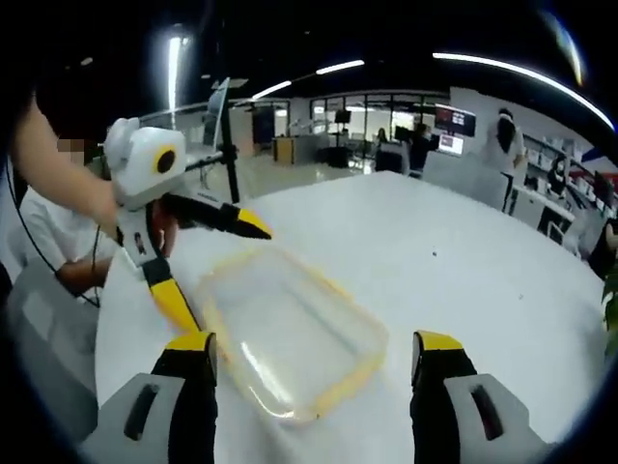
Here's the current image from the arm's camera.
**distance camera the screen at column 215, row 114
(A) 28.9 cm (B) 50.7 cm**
(B) 50.7 cm

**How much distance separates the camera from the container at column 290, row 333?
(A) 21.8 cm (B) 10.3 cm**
(A) 21.8 cm

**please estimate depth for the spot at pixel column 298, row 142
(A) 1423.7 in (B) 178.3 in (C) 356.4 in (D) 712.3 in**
(B) 178.3 in

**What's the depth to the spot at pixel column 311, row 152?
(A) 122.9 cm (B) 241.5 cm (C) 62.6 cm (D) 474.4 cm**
(D) 474.4 cm

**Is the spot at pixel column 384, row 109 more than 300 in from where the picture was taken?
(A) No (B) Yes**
(A) No

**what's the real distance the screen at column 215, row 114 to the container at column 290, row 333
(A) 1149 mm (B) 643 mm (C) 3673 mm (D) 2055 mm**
(B) 643 mm

